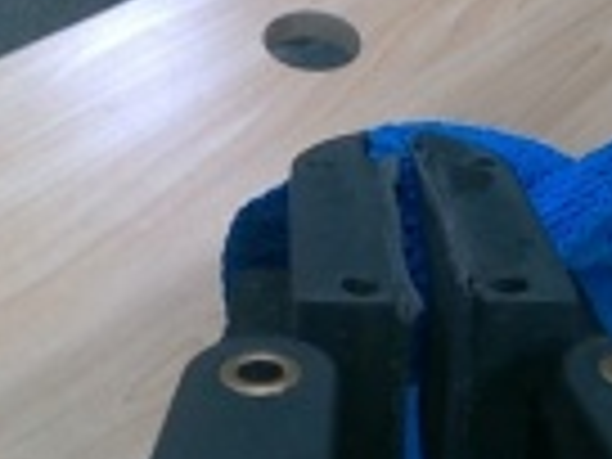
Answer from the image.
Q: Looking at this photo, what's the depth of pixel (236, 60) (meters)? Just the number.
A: 0.470
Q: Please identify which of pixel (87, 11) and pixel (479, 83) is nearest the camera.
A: pixel (479, 83)
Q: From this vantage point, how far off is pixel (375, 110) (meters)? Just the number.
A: 0.455
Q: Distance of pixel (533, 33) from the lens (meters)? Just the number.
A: 0.504
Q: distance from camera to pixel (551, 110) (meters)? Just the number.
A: 0.464
